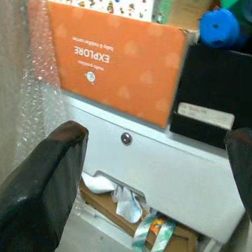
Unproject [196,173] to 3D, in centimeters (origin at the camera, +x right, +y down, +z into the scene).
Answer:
(11.5, 7.8, 34.1)

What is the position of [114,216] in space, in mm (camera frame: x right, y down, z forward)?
(-26, 212, 506)

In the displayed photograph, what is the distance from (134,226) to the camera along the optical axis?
485 mm

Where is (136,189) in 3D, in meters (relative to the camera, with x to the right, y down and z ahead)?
(0.022, 0.129, 0.431)

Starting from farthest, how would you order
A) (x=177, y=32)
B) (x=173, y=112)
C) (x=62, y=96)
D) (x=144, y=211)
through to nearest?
(x=144, y=211) > (x=62, y=96) > (x=173, y=112) > (x=177, y=32)

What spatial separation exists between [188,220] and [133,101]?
0.817ft

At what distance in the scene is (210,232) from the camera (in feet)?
1.261

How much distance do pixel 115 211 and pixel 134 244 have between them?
0.082m

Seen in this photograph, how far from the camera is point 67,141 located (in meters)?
0.076

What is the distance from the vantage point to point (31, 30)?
350 mm

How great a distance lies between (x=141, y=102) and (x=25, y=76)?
8.07 inches

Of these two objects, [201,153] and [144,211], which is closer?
[201,153]

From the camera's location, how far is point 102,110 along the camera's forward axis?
0.368 meters

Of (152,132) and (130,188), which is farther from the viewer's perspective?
(130,188)

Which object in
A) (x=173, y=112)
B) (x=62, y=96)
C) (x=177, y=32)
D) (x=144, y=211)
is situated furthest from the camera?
(x=144, y=211)

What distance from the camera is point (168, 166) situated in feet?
1.189

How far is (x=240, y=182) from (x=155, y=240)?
0.432 m

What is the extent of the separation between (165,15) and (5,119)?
29.6 cm

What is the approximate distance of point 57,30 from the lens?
13.00 inches

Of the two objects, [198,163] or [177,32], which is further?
[198,163]

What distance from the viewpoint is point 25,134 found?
40.0 cm

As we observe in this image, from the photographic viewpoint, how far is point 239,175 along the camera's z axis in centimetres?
8.5

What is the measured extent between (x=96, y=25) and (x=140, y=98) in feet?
0.397
